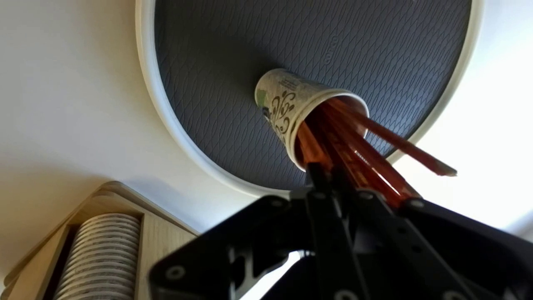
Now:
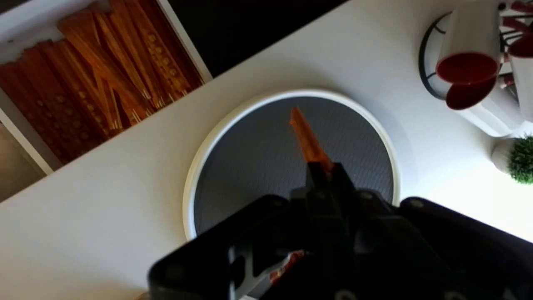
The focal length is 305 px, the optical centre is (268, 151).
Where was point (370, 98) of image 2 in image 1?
out of view
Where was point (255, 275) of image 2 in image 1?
on the gripper
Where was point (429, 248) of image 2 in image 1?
on the gripper
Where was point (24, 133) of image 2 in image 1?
out of view
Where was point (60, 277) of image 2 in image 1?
out of view
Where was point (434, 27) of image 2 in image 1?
out of view
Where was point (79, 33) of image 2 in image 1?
out of view
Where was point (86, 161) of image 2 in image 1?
out of view
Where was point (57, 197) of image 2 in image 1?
out of view
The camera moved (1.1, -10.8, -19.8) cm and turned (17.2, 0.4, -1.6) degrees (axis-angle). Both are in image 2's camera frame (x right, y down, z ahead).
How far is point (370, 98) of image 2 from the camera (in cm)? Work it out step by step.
Same point in image 1: out of view, so can't triangulate
Estimated depth: about 63.1 cm
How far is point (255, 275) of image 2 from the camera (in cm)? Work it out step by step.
Same point in image 1: it moves with the camera, so can't triangulate
Estimated depth: about 11.2 cm
